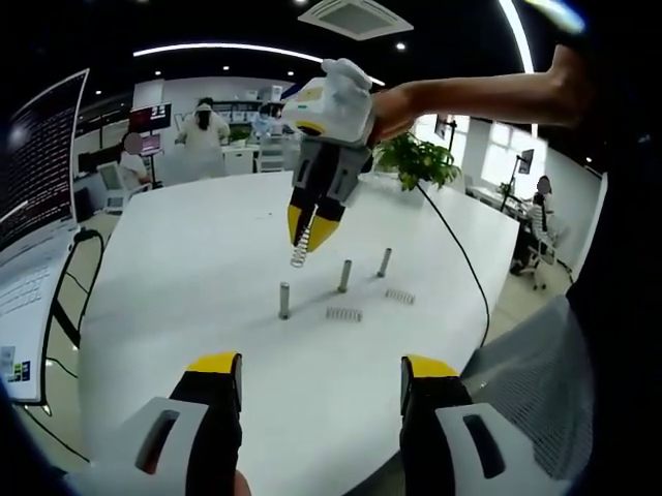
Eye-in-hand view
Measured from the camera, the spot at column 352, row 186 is 21.3 cm away.
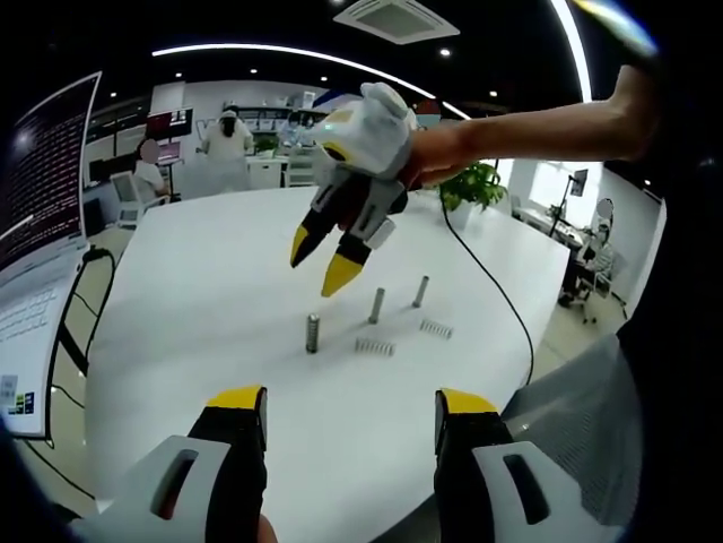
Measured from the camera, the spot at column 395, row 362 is 30.0 cm away.
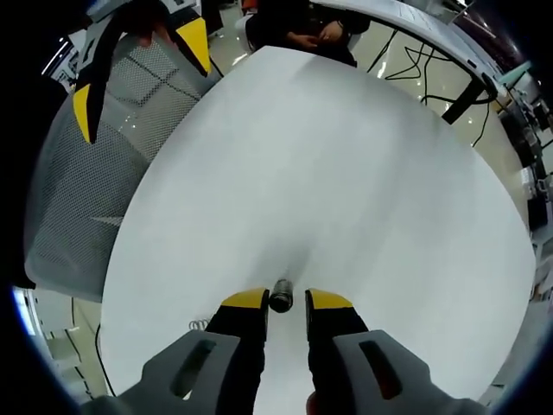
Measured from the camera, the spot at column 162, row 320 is 15.1 cm away.
